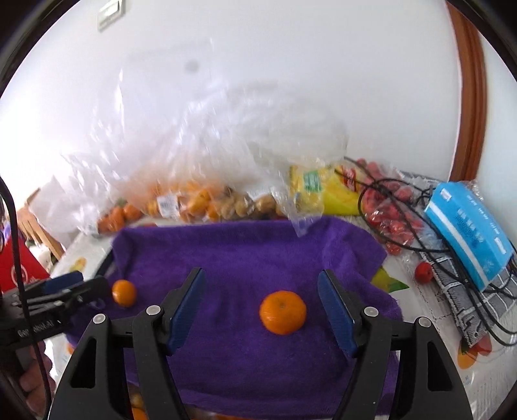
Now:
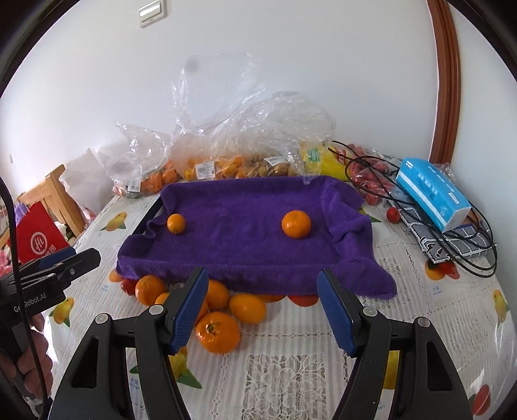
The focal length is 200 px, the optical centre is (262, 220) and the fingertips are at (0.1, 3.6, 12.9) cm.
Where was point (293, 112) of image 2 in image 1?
[281, 120]
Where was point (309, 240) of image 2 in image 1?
[303, 334]
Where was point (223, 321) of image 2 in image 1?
out of view
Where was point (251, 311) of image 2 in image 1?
out of view
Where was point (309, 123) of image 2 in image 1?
[305, 137]
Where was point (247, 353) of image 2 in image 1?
out of view
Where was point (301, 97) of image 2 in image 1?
[287, 93]
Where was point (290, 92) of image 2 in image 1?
[265, 83]
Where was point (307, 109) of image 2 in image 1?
[302, 114]
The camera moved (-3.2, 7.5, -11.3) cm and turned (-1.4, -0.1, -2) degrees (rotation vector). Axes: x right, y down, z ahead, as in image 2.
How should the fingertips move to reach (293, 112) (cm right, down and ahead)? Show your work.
Same point in image 1: (281, 120)
Lens distortion: too large to triangulate
Estimated depth ≈ 26.0 cm
Right of the camera ≈ 4.6 cm
Down from the camera ≈ -15.7 cm
From the fingertips = (right, down, depth) - fingertips = (4.6, -15.7, 26.0) - (0.1, 3.6, 12.9) = (4.5, -19.3, 13.1) cm
Between the fingers? no
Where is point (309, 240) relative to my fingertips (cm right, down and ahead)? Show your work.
Same point in image 1: (303, 334)
Lens distortion: too large to triangulate
Estimated depth ≈ 27.8 cm
Right of the camera ≈ 6.7 cm
Down from the camera ≈ 2.9 cm
From the fingertips = (right, down, depth) - fingertips = (6.7, 2.9, 27.8) - (0.1, 3.6, 12.9) = (6.6, -0.7, 14.9) cm
Between the fingers? no
